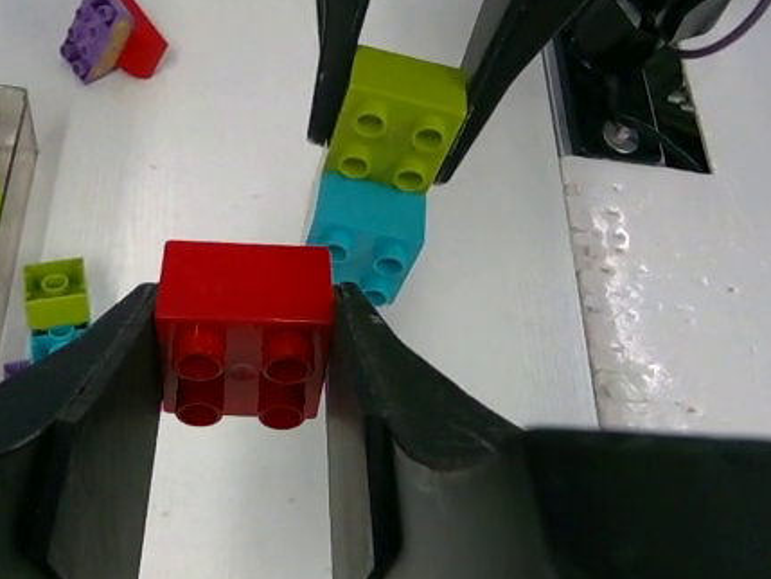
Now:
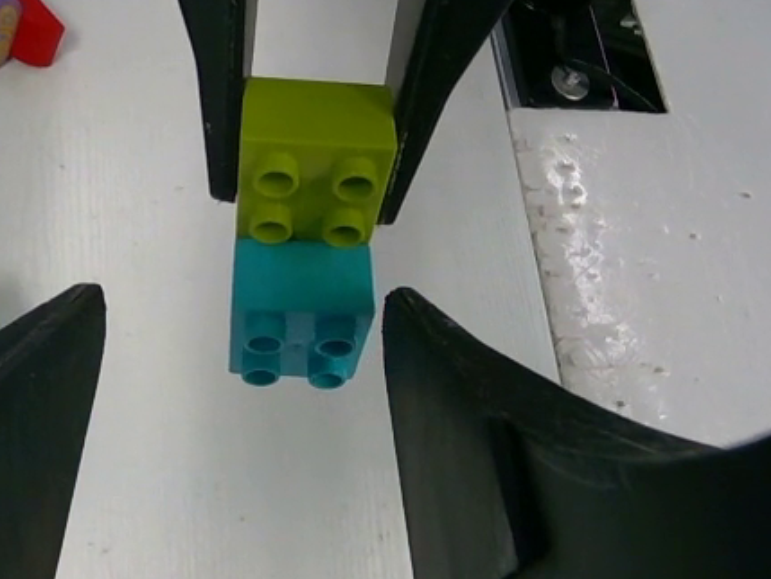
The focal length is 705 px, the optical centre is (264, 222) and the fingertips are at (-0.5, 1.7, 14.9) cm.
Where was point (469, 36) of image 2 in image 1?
[537, 37]
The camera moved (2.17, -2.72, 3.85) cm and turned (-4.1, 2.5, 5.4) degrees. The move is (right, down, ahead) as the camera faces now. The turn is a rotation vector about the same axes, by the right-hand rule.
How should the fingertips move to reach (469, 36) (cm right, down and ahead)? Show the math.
Same point in image 1: (537, 37)
Lens distortion: small
With the camera's turn undone = (537, 37) rotated by (4.1, -2.5, -5.4) degrees = (487, -39)
Disparity in y = -39 - 36 = -75 px
Pixels from centre = -39 - 222 = -261 px
Depth = (focal length * move down - pixels from centre * move ahead) / disparity = (705 * (-2.72) - (-261) * 3.85) / (-75) = (-1917.6 - (-1004.85)) / (-75) = -912.75 / (-75) = 12.2 cm
Right of the camera = (x - centre x) * depth / focal length = (469 - 264) * 12.2 / 705 = 3.5 cm
Down from the camera = (y - centre y) * depth / focal length = (36 - 222) * 12.2 / 705 = -3.2 cm
From the fingertips = (right, down, depth) - fingertips = (3.5, -3.2, 12.2) - (-0.5, 1.7, 14.9) = (4.0, -4.9, -2.7) cm
Between the fingers? no
